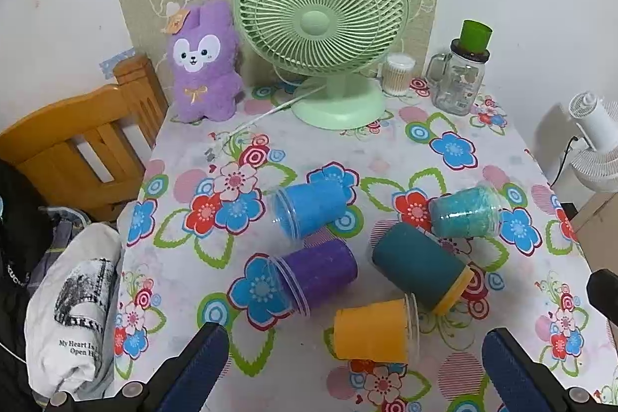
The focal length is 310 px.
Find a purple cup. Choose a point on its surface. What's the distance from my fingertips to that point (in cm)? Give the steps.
Where the fingertips would meet: pixel (352, 316), depth ≈ 13.1 cm
Purple cup: pixel (310, 275), depth ≈ 29.6 cm
Forward = object depth - fingertip depth = 29.6 - 13.1 = 16.5 cm
Right of the fingertips ≈ -4.1 cm
Down from the fingertips ≈ 0.3 cm
Distance = √(forward² + right² + down²) = √(16.5² + (-4.1)² + 0.3²) = 17.0 cm
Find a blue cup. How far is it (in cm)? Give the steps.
Position in the image: (304, 208)
Opposite edges: (302, 183), (318, 229)
Size in pixels = √((318 - 302)² + (229 - 183)²) = 49 px
Physical size ≈ 5.8 cm
Distance = focal length · physical size / size in pixels = 310 · 5.8 / 49 = 36.7 cm
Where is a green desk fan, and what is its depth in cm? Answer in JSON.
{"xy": [321, 6], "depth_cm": 26.8}
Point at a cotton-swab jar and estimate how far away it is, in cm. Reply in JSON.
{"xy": [398, 66], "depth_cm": 50.0}
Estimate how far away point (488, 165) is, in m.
0.48
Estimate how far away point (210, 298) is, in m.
0.34
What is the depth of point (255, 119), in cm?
49.5
